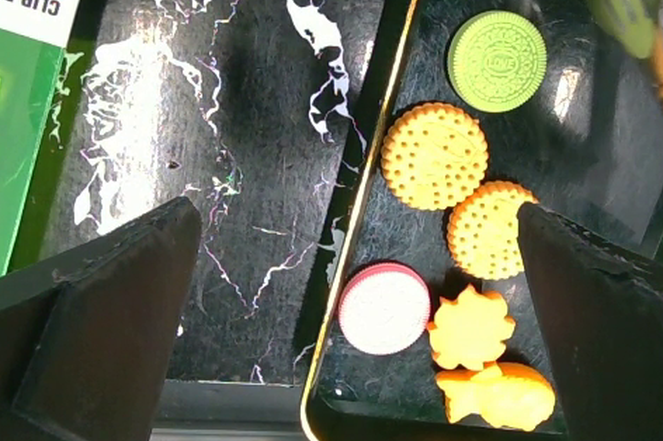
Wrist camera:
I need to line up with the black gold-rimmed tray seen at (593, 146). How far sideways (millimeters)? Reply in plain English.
My estimate is 112 mm right.
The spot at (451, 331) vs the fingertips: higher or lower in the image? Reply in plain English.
The spot at (451, 331) is lower in the image.
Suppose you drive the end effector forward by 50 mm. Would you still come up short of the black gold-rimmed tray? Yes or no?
Yes.
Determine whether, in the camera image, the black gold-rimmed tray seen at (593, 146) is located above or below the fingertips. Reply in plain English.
In the camera image, the black gold-rimmed tray seen at (593, 146) is above the fingertips.
